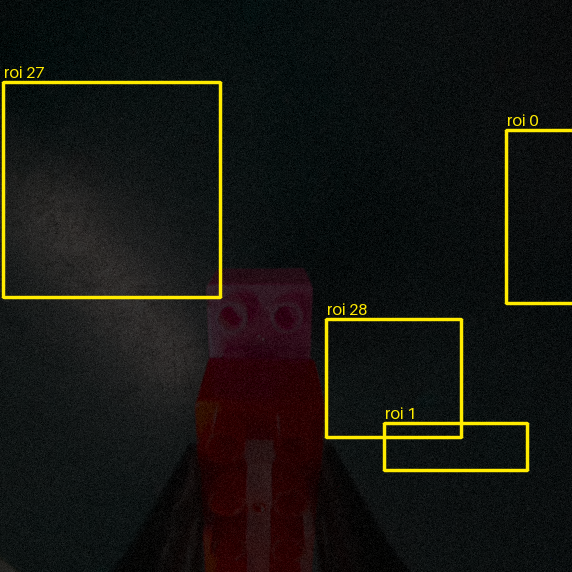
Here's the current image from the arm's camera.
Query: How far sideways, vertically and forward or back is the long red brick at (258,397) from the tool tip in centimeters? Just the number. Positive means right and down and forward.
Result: +0.2, -2.7, -0.2
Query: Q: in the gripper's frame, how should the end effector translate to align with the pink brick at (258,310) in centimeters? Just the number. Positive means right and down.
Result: +0.2, -3.6
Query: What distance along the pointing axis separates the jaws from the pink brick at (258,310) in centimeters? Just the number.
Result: 2.2
